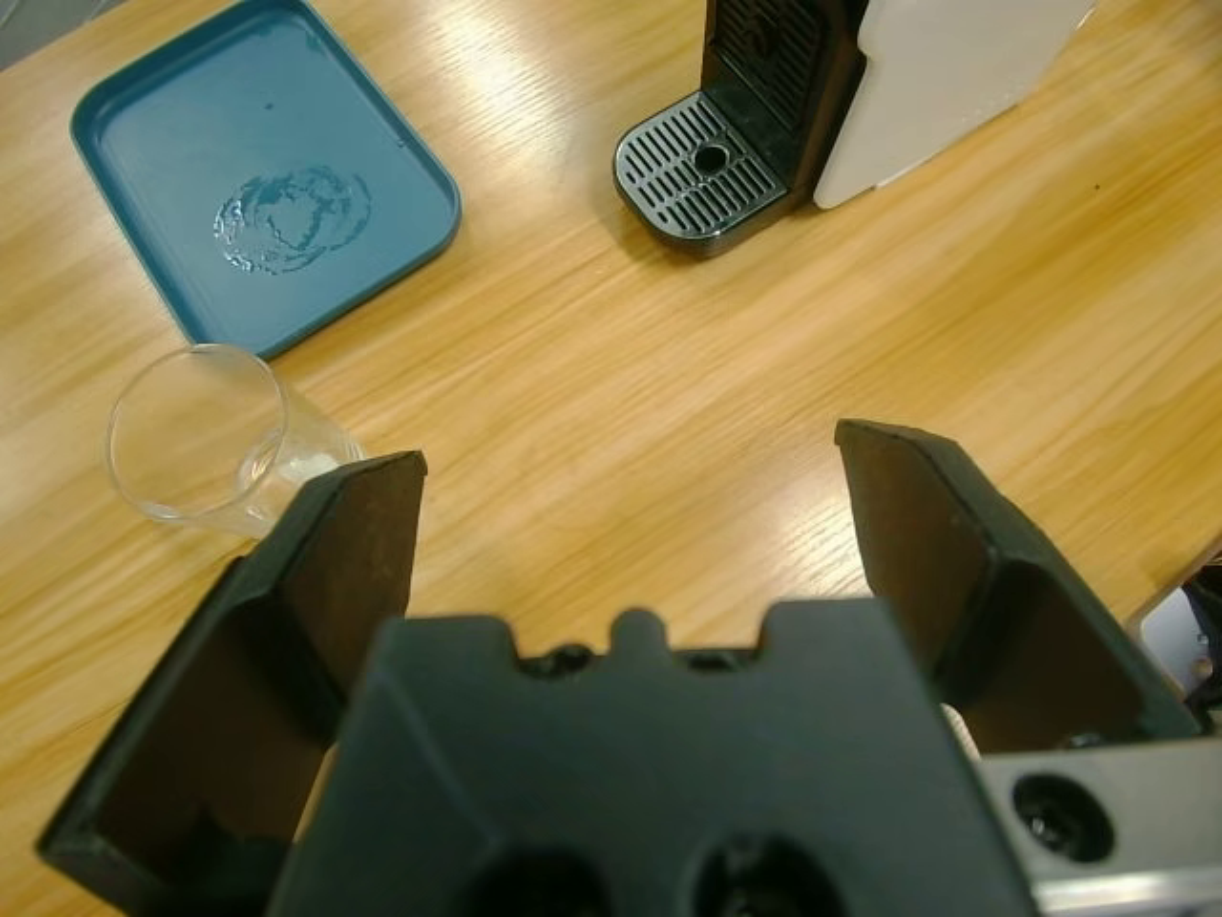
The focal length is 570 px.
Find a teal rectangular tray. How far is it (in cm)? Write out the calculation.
Location: (268, 165)
Opposite edges: (135, 251), (386, 97)
Span in the image = sqrt((386 - 135)**2 + (251 - 97)**2) = 294 px
Real span ~ 17.2 cm
Depth = focal length * real span / span in the image = 570 * 17.2 / 294 = 33.3 cm
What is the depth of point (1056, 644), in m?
0.070
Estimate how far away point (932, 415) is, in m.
0.309
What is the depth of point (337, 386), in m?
0.311
